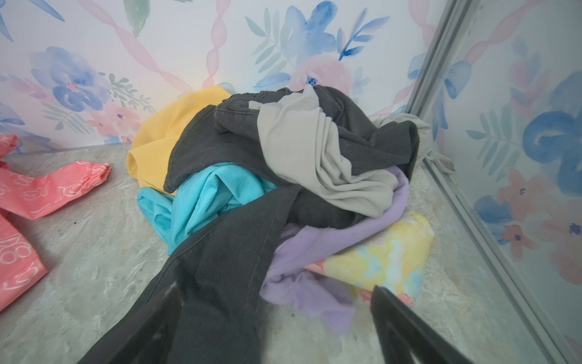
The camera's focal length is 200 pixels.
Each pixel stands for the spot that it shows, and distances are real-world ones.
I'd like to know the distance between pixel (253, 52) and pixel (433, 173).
43.6 cm

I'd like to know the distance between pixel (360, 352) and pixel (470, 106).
42.9 cm

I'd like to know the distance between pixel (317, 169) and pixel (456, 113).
38.1 cm

